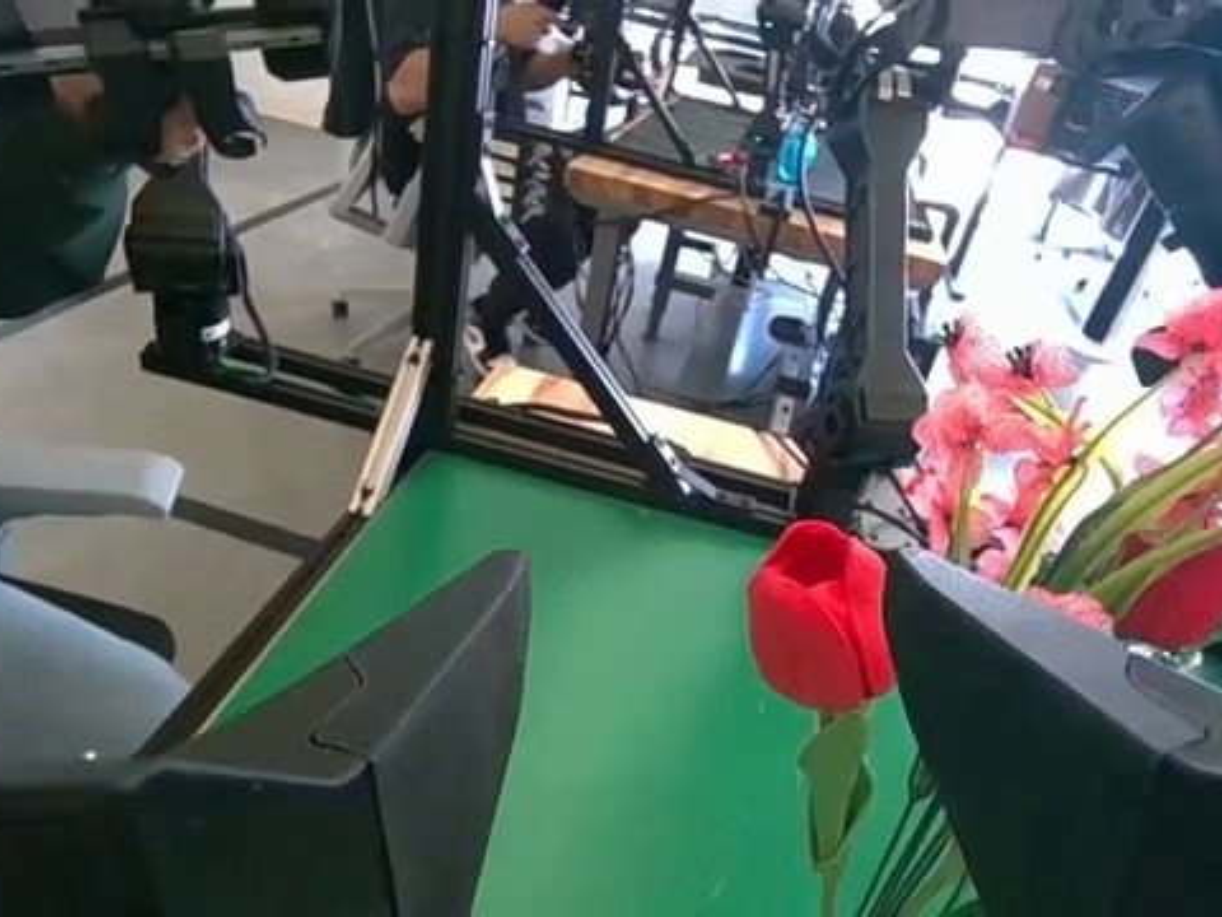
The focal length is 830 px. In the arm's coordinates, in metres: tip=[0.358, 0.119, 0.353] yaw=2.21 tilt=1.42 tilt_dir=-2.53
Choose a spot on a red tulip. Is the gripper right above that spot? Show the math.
Red tulip: at (821, 612)
Going straight down, the gripper lands: below the picture
Error right in the picture ≈ 0.030 m
Error up in the picture ≈ 0.042 m
Picture right, in the arm's axes = (cos(yaw), sin(yaw)) = (cos(2.21), sin(2.21)) = (-0.597, 0.803)
Picture up, in the arm's axes = (-sin(yaw), cos(yaw)) = (-0.803, -0.597)
Move = error right × picture right + error up × picture up = 0.030 × (-0.597, 0.803) + 0.042 × (-0.803, -0.597) = (-0.052, -0.001) m
Target = tip + move = (0.358, 0.119) + (-0.052, -0.001) = (0.306, 0.118) m
Distance to move = √((-0.052)² + (-0.001)²) = 0.052 m
Lined up (within 0.02 m)? 0.052 ≥ 0.02, so no
